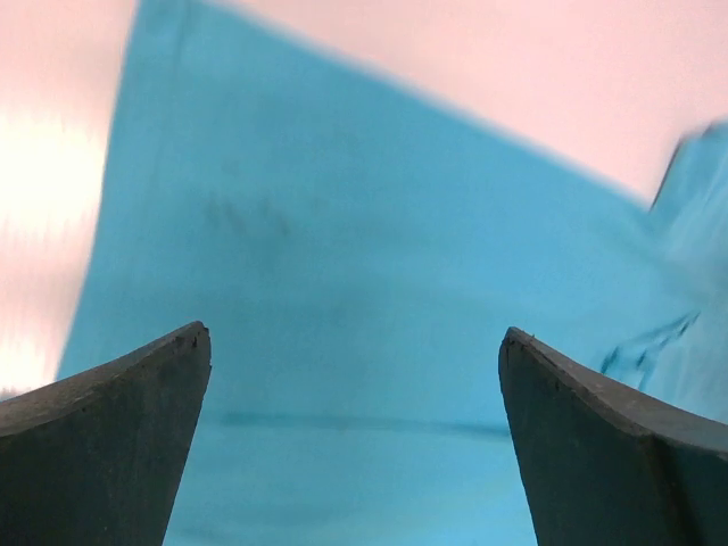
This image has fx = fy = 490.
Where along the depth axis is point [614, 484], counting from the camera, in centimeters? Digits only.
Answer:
7.7
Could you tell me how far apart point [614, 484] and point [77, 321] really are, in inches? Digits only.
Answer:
9.7
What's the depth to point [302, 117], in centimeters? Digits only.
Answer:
27.8
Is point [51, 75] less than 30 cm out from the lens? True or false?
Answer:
true
